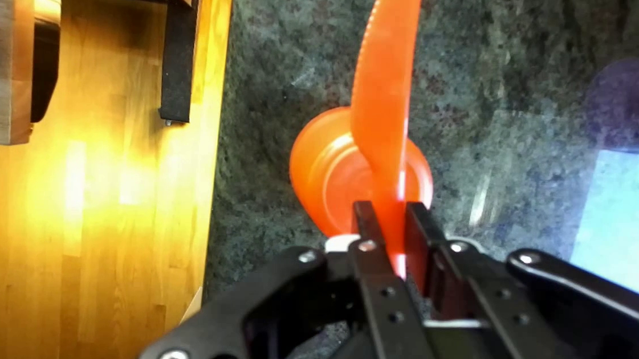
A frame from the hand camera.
Input: What is the distance between the camera and the spot at (237, 349), in centimeters?
Output: About 8.7 centimetres
Input: how far away is the orange plastic knife @ (384, 78) from the camera in this shot
Answer in centimeters.
Output: About 15.4 centimetres
Input: Tell me the distance from the camera to the spot at (581, 187). Answer in centimeters.
Output: About 28.0 centimetres
Input: Estimate how far the spot at (591, 1) lies from the orange plastic knife @ (384, 78) in the physical scene. Answer in centimeters.
Output: About 19.0 centimetres
Input: Where along the depth axis is the spot at (548, 91), counting from the camera, in centimeters?
Output: About 26.8 centimetres
